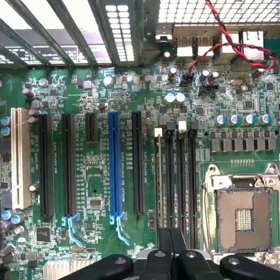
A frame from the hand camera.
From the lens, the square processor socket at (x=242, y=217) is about 21.6 cm away.
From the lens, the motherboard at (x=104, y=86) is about 22.4 cm away.
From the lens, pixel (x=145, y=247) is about 21.8 cm away.
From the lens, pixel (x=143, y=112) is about 22.3 cm away.
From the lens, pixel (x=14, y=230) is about 22.0 cm away.
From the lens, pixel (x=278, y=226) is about 21.5 cm away.
